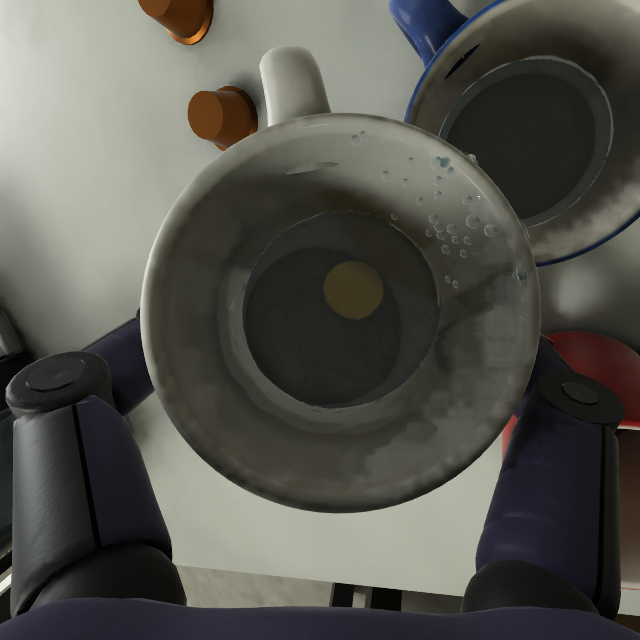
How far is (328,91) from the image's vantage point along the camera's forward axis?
22.2 cm

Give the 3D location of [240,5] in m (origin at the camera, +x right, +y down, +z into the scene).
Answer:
(-0.047, -0.187, 0.225)

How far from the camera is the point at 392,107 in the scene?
0.696 ft

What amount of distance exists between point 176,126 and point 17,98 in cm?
16.6

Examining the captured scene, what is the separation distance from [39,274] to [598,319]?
1.564 feet

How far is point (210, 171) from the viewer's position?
0.244 feet

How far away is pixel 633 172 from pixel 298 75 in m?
0.115

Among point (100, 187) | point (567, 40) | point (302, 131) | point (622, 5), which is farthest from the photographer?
point (100, 187)

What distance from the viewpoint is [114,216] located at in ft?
1.050

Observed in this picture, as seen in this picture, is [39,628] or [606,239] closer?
[39,628]

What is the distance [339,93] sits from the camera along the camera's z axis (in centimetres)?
22.0

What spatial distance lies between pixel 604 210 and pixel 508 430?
101 millimetres

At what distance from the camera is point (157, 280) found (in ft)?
0.242

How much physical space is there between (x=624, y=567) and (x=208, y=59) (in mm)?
347

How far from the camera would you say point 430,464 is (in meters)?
0.076

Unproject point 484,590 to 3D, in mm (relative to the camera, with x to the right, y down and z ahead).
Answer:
(23, 38, 54)

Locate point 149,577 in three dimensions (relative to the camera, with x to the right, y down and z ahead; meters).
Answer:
(-0.023, 0.035, 0.051)

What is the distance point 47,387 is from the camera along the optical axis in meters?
0.078

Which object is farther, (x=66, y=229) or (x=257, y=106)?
(x=66, y=229)

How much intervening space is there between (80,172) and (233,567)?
434 mm

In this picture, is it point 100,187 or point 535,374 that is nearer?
point 535,374

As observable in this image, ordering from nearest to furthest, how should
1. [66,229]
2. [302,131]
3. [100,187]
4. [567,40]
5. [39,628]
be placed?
[39,628]
[302,131]
[567,40]
[100,187]
[66,229]

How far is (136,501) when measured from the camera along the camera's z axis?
61 millimetres
